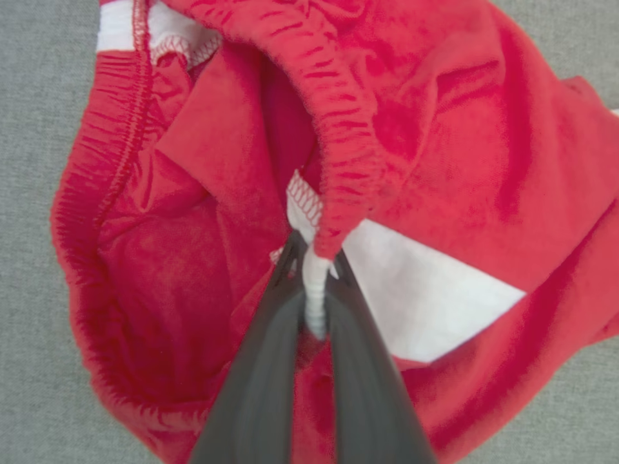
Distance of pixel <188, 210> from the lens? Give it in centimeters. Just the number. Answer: 11.7
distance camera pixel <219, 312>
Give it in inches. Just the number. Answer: 4.6
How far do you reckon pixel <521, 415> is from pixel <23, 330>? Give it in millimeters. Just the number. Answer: 209
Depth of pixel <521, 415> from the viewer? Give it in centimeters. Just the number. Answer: 13.6
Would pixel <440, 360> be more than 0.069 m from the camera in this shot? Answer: yes
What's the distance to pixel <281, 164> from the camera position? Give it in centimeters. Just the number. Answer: 11.7
